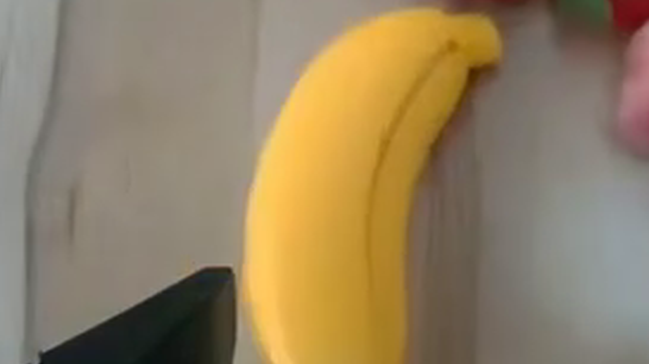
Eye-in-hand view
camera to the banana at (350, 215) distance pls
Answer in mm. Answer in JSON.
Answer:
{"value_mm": 155}
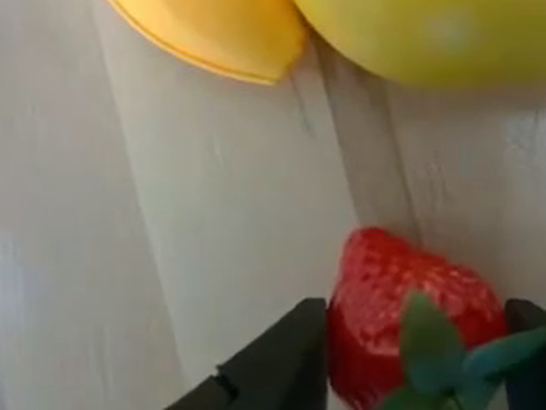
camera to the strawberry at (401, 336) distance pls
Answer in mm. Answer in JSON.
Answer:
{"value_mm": 91}
